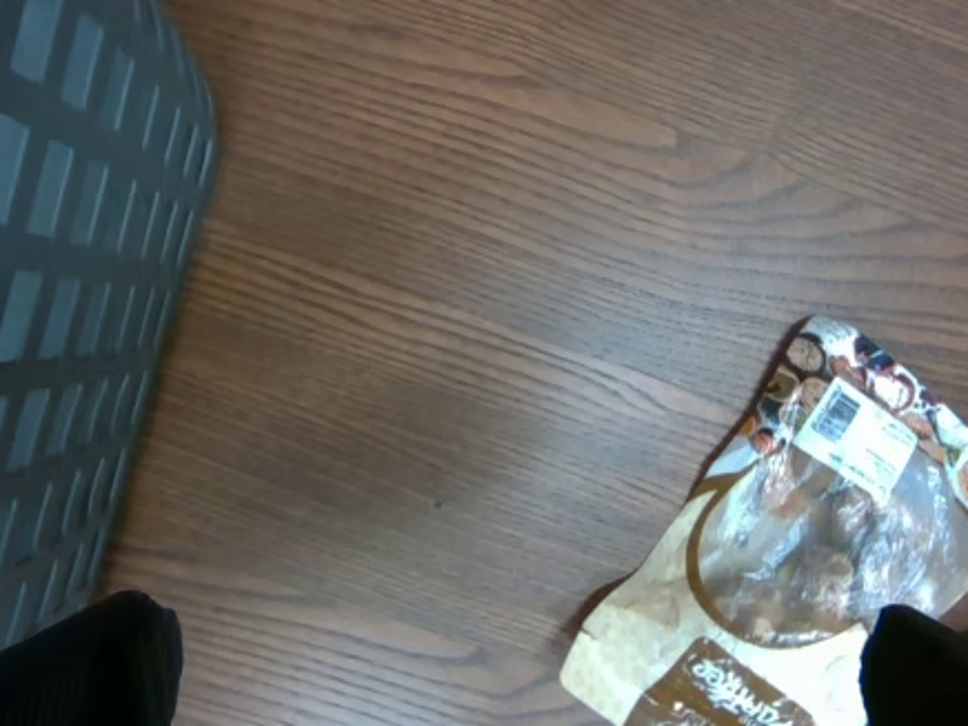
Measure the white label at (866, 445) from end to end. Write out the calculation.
Actual span ≈ 5.0 cm
Endpoints: (815, 410), (903, 471)
Apparent span = √((903 - 815)² + (471 - 410)²) = 107 px
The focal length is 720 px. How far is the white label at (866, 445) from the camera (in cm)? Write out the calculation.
Depth = focal length · actual span / apparent span = 720 · 5.0 / 107 = 33.6 cm
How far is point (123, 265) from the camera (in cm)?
27.3
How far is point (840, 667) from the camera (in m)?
0.340
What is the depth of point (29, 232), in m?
0.202
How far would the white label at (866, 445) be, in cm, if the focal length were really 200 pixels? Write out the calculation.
Depth = focal length · actual span / apparent span = 200 · 5.0 / 107 = 9.3 cm
